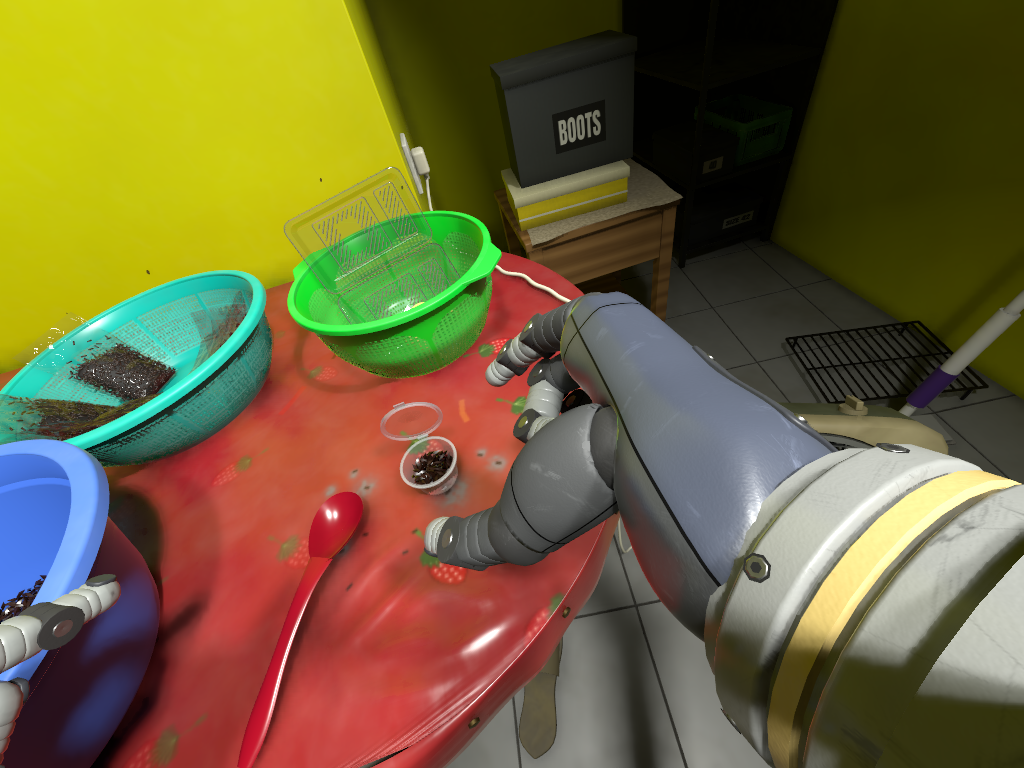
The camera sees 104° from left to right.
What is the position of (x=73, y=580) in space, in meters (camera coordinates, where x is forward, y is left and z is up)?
(0.223, 0.245, -0.110)

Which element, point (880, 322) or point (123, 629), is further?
point (880, 322)

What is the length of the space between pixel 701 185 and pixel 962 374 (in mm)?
931

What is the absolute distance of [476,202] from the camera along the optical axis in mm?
1836

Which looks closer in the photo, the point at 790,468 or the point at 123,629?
the point at 790,468

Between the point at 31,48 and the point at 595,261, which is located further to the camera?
the point at 595,261

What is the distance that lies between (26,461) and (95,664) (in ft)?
0.580

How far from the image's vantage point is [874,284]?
4.263 ft

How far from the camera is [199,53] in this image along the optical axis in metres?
0.487

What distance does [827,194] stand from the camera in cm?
135.9

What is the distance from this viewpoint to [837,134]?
1.262 metres

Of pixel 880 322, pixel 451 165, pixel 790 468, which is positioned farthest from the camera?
pixel 451 165

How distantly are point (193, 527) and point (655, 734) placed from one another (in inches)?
33.60

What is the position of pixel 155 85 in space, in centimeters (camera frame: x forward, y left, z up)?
(49.7, 44.4, 37.2)

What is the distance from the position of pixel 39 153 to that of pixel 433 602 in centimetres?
75.0

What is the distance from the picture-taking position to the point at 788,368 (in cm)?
122.6

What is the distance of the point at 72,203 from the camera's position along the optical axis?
0.557m

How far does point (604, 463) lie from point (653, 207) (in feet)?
3.315

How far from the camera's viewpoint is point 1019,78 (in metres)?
0.851

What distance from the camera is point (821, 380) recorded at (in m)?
1.117

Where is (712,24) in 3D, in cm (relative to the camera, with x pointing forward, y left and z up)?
(110.2, -55.4, 99.4)

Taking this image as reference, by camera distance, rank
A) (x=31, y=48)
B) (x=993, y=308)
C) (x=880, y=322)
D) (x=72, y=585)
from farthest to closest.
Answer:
(x=880, y=322) > (x=993, y=308) > (x=31, y=48) > (x=72, y=585)

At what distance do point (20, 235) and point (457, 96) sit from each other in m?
1.417
